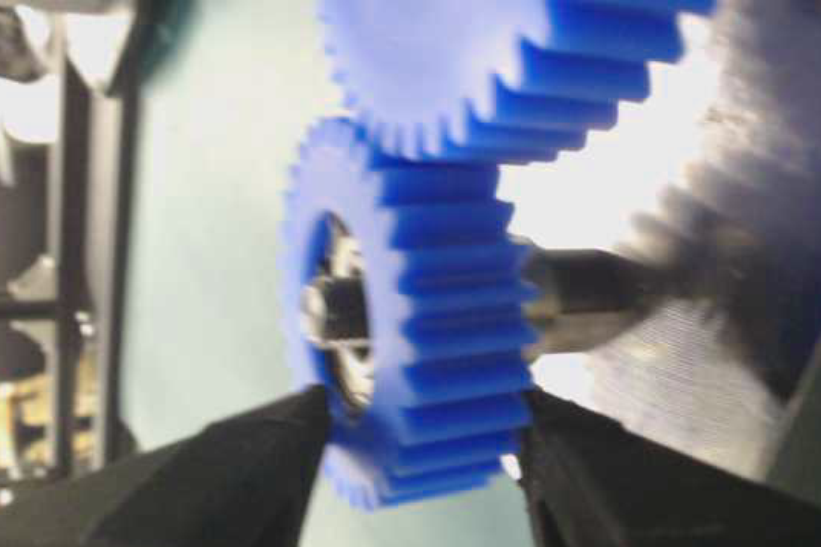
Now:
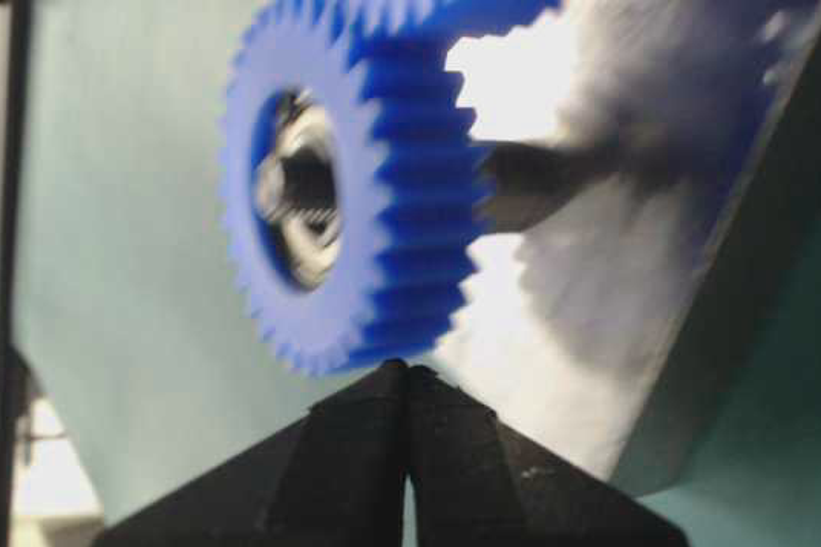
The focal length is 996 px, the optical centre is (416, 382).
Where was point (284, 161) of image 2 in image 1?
[327, 284]
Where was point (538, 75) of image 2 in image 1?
[610, 182]
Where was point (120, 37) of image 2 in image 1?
[217, 126]
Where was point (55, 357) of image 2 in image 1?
[158, 435]
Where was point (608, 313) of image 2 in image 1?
[689, 444]
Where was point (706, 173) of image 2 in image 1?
[796, 296]
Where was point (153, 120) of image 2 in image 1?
[246, 207]
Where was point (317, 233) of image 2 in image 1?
[362, 357]
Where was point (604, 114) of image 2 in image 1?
[681, 226]
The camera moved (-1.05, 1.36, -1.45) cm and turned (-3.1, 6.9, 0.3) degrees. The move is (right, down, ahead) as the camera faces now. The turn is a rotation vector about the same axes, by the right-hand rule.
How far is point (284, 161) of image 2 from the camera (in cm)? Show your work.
In image 1: (327, 284)
Lens distortion: small
Corrected for the turn = (327, 284) rotated by (3.1, -6.9, -0.3) degrees = (202, 228)
Disparity in x = 202 - 284 = -82 px
Pixels from centre = 202 - 416 = -214 px
Depth = (focal length * move right - pixels from centre * move ahead) / disparity = (996 * (-1.05) - (-214) * (-1.45)) / (-82) = (-1045.8 - 310.3) / (-82) = -1356.1 / (-82) = 16.5 cm
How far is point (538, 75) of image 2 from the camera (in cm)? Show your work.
In image 1: (610, 182)
Lens distortion: small
Corrected for the turn = (610, 182) rotated by (3.1, -6.9, -0.3) degrees = (488, 128)
Disparity in y = 128 - 75 = 53 px
Pixels from centre = 128 - 382 = -254 px
Depth = (focal length * move down - pixels from centre * move ahead) / disparity = (996 * 1.36 - (-254) * (-1.45)) / 53 = (1354.56 - 368.3) / 53 = 986.26 / 53 = 18.6 cm
